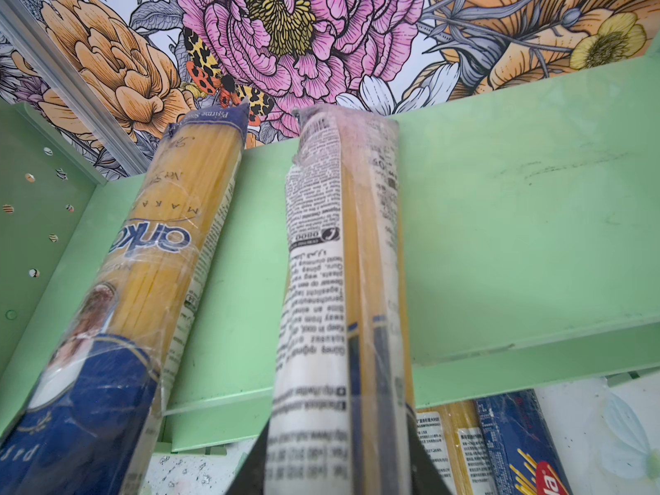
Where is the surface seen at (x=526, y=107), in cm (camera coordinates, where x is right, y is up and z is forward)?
(15.4, 10.2, 21.9)

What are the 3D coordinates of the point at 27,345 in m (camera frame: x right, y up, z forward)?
(-0.191, -0.058, 0.177)

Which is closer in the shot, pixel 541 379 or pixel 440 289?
pixel 440 289

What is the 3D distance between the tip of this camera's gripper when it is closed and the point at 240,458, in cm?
35.8

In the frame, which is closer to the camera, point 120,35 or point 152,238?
point 152,238

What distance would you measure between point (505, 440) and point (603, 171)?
26.1 centimetres

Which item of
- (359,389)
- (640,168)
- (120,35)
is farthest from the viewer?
(120,35)

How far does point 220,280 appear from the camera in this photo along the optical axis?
17.6 cm

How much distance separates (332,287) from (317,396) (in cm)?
3.1

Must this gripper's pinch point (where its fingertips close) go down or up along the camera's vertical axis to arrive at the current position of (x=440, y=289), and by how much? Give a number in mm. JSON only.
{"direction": "up", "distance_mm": 33}

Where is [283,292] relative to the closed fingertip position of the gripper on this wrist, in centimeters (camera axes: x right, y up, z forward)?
(-2.9, 3.0, 7.2)

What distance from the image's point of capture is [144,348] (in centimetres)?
12.9

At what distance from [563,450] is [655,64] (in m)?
0.366

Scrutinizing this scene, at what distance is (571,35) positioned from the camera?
0.975ft

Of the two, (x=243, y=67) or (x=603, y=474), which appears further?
(x=243, y=67)

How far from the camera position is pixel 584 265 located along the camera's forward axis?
0.142m

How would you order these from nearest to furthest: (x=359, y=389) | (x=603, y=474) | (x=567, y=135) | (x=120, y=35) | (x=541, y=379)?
(x=359, y=389) < (x=567, y=135) < (x=541, y=379) < (x=603, y=474) < (x=120, y=35)

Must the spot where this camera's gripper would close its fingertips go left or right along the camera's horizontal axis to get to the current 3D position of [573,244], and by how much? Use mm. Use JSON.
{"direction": "right", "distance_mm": 133}

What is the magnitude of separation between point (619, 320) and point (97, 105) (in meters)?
0.852

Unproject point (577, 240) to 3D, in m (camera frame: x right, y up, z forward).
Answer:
(0.137, 0.003, 0.150)

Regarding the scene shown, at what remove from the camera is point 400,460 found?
0.212 feet

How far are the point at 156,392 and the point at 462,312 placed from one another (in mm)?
151

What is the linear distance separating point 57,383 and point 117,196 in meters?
0.176

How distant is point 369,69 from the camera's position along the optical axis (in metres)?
0.388

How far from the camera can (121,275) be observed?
0.485 feet

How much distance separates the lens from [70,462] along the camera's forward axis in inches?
3.90

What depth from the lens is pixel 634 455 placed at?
29.2cm
